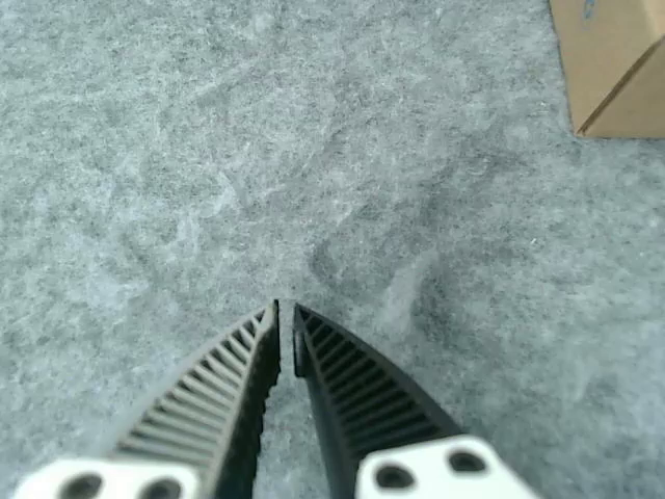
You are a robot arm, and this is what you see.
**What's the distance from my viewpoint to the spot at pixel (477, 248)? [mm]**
160 millimetres

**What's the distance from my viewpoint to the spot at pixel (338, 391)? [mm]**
98 millimetres

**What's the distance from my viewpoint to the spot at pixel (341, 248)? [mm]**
160 millimetres

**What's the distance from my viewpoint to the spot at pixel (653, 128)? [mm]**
164 millimetres

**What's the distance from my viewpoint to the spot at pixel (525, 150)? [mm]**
172 millimetres

